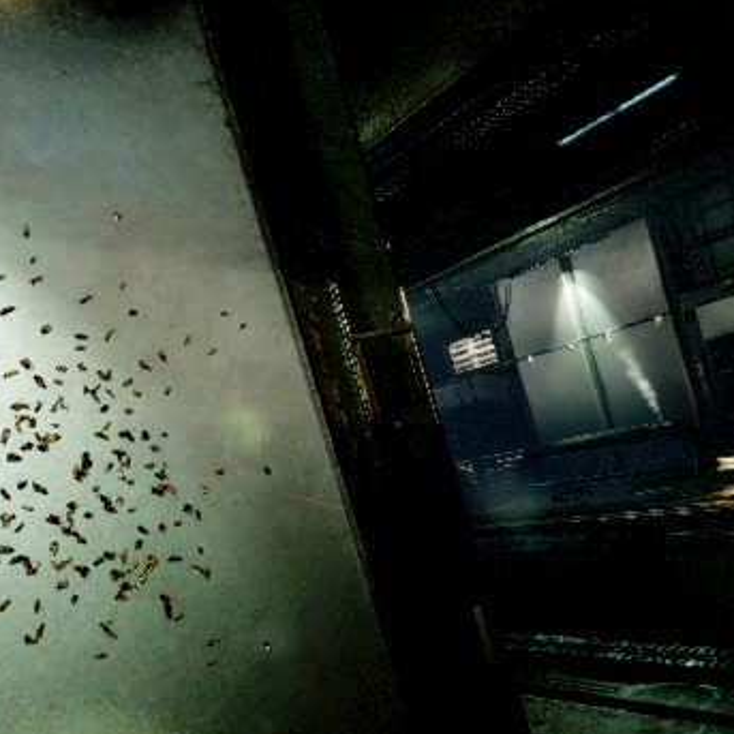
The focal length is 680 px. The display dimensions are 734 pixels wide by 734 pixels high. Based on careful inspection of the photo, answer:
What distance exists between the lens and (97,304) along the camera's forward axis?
68.3 inches

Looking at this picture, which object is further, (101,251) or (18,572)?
(101,251)

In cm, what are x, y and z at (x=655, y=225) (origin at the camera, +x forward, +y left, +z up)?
(1218, -492, 232)

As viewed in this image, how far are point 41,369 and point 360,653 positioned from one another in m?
1.18

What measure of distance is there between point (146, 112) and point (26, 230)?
577 mm

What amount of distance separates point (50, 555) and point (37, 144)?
1.00 m

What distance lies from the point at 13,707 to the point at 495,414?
47.5 ft

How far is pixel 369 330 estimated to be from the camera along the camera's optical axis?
229 centimetres

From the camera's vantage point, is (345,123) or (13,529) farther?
(345,123)

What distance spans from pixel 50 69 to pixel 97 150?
0.21 metres

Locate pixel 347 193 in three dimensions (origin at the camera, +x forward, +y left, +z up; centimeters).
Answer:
(237, 6, 56)

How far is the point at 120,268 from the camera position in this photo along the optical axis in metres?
1.80

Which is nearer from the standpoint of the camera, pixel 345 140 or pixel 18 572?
pixel 18 572

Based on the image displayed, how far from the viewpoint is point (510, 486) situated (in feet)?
50.1

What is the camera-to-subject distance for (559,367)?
13.9 meters

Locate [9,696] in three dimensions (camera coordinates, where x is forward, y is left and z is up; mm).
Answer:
(1377, 767, -708)

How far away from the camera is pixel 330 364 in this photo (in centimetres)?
215

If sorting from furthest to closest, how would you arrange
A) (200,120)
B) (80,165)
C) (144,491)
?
(200,120), (80,165), (144,491)

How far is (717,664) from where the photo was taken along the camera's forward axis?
15.5 ft

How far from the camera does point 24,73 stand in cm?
178

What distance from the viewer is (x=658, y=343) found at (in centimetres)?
1240

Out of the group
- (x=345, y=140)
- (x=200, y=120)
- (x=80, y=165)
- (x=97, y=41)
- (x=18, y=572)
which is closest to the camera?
(x=18, y=572)

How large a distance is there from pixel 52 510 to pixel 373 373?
3.54 ft
